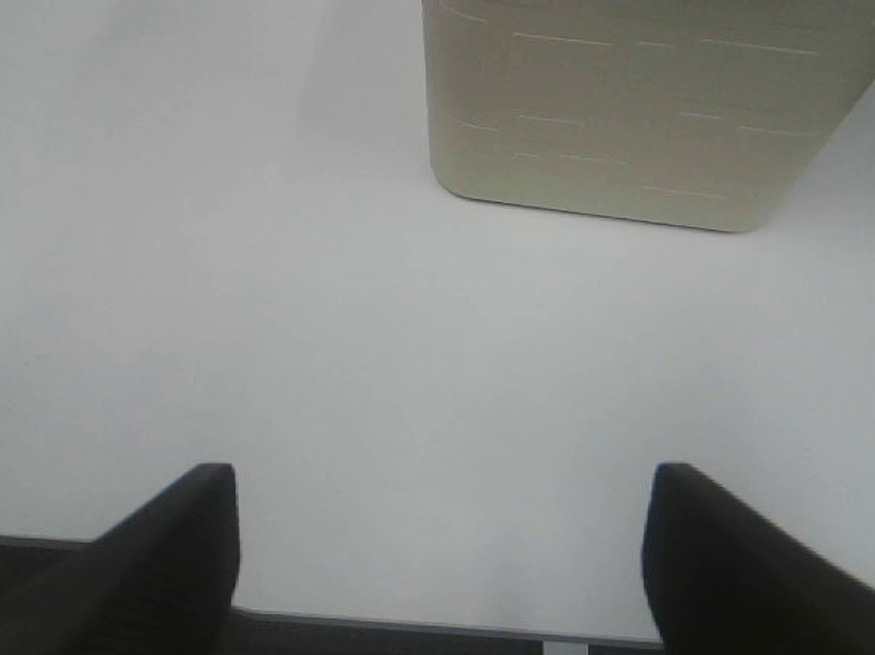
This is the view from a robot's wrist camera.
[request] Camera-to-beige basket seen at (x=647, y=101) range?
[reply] 339 millimeters
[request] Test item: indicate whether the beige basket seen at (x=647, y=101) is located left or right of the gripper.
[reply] Right
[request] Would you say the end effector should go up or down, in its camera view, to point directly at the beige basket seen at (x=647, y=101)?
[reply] Up
